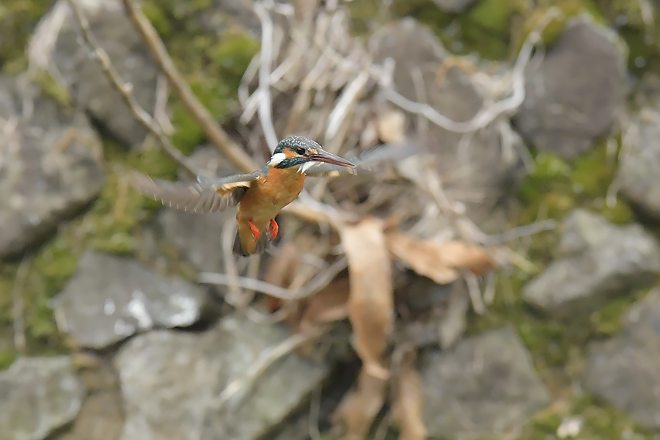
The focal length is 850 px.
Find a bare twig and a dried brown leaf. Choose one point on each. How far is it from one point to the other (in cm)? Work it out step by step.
Bare twig: pixel (488, 110), depth ≈ 100.7 cm
Dried brown leaf: pixel (369, 292), depth ≈ 89.1 cm
Difference in the image plane ≈ 25.3 cm
Depth difference = 100.7 - 89.1 = 11.6 cm
Total distance = sqrt(difference in the image plane^2 + depth difference^2) = sqrt(25.3^2 + 11.6^2) = 27.8 cm
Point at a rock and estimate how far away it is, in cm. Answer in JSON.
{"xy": [458, 105], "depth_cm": 103.1}
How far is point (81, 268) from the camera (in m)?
0.98
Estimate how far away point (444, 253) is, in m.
0.93
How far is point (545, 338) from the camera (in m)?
1.01
